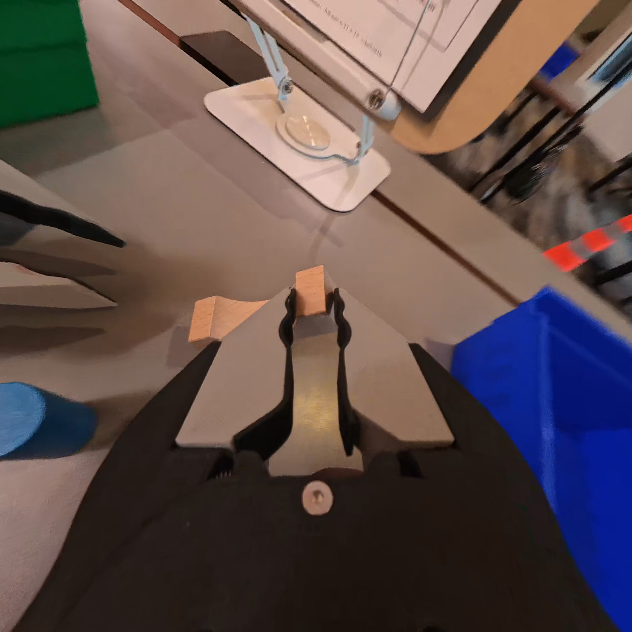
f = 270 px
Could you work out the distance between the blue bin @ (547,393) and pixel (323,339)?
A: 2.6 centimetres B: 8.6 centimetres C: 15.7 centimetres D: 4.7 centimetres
C
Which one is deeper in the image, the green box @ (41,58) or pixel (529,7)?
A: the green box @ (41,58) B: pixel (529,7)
A
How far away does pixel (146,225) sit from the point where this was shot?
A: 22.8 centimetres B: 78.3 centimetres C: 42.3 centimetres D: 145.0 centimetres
A
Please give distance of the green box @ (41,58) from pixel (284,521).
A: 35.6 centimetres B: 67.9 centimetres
A
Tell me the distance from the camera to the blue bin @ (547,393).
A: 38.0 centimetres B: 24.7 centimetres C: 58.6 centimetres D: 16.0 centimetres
D
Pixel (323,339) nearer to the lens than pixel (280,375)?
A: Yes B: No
B
